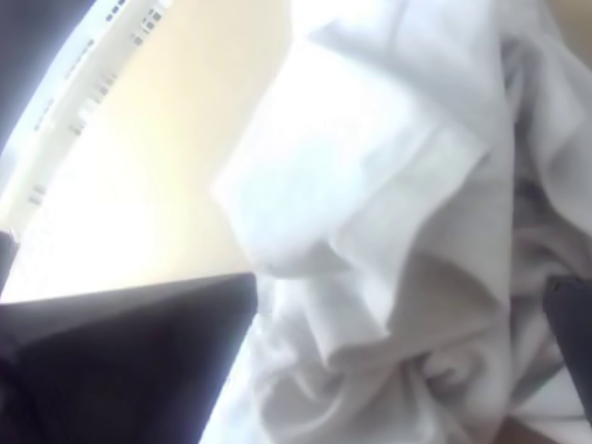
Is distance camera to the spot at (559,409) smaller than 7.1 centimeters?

no

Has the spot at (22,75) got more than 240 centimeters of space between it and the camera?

no

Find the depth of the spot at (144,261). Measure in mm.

Around 385 millimeters.

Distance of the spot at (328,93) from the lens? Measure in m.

Close to 0.202 meters.

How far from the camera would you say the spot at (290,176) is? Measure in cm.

Looks like 19.7 centimeters.

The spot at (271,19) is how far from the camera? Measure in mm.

Around 400 millimeters.

